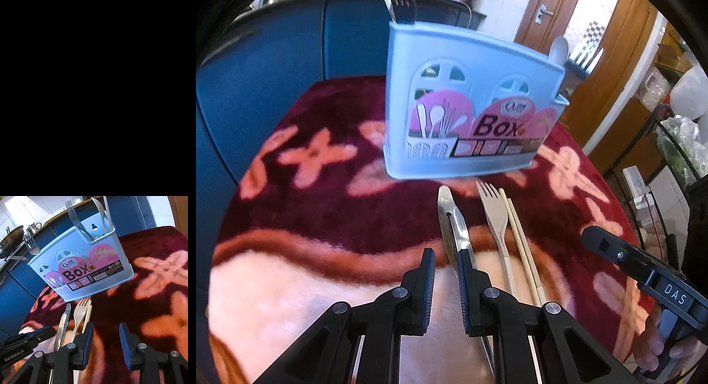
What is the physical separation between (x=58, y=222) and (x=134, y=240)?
0.536 metres

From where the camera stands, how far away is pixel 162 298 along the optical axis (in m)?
0.143

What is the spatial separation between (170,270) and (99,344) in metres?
0.183

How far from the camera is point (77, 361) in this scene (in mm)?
67

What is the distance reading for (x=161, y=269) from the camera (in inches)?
7.32

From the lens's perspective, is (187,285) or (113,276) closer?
(187,285)

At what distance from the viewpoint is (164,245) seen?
0.233 metres

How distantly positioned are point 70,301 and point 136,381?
23.0 cm

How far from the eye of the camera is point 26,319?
0.340 meters

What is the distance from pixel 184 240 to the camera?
207 mm

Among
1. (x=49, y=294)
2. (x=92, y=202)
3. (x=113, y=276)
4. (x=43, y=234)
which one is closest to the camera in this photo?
(x=113, y=276)

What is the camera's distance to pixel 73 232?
15.7 centimetres

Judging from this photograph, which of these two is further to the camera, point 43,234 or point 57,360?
point 43,234

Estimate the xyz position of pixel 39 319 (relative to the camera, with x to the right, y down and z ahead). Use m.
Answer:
(-0.162, 0.082, 0.287)

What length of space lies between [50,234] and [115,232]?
60.2cm

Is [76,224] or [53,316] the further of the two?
[53,316]

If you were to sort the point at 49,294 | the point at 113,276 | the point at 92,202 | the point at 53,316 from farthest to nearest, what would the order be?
the point at 92,202, the point at 49,294, the point at 53,316, the point at 113,276

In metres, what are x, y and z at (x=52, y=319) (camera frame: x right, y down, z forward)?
(-0.104, 0.070, 0.253)

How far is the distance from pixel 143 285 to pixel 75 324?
14.1 cm

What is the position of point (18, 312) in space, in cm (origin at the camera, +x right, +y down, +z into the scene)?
(-52.5, 14.0, 62.2)

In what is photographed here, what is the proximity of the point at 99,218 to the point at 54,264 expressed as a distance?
0.126 m

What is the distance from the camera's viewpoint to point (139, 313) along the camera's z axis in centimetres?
14.9

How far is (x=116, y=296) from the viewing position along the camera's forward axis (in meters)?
0.197
